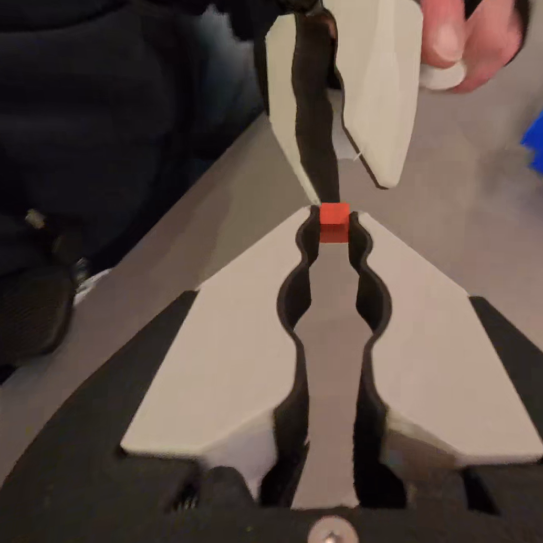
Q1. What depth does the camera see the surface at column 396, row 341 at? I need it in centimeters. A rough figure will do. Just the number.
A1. 8

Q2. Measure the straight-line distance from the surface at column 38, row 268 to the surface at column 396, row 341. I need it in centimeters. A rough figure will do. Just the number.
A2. 32

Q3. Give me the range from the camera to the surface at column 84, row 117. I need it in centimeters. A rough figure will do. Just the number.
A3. 32

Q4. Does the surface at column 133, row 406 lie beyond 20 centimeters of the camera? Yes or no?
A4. No

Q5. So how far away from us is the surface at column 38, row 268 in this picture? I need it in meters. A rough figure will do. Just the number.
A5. 0.34

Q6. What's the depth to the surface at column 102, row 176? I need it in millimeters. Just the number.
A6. 353

